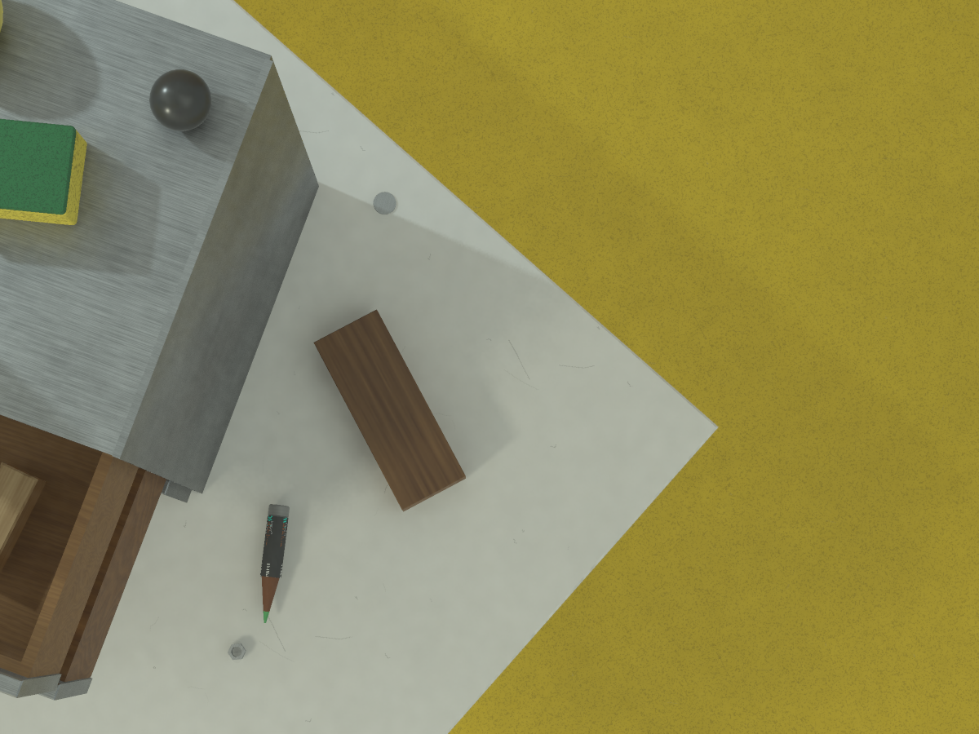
How far off is the block at (390, 410) from whoever took this picture? Answer in a sentence. -> From where the picture was taken, the block at (390, 410) is about 1.57 m away.
How much is the distance from the ball at (180, 99) to the block at (390, 410)? Answer in a sentence. -> distance from the ball at (180, 99) to the block at (390, 410) is roughly 0.43 m
How far is the point at (540, 163) from where the picture was taken? Answer in a sentence. -> From where the picture was taken, the point at (540, 163) is about 2.54 m away.
Of the ball at (180, 99) and the coin at (384, 203), which lies nearer to the camera? Answer in a sentence. -> In this photo, of the ball at (180, 99) and the coin at (384, 203), the one closer to the camera is the ball.
Give me the range from the camera to the point at (935, 321). Answer in a sentence. -> In this image, the depth of the point at (935, 321) is roughly 2.52 m.
I'd like the distance from the camera to the point at (75, 554). Answer in a sentence. -> The camera sees the point at (75, 554) at a depth of 1.24 m.
Need to know if the marker at (273, 553) is further from the camera than the point at (57, 184). -> yes
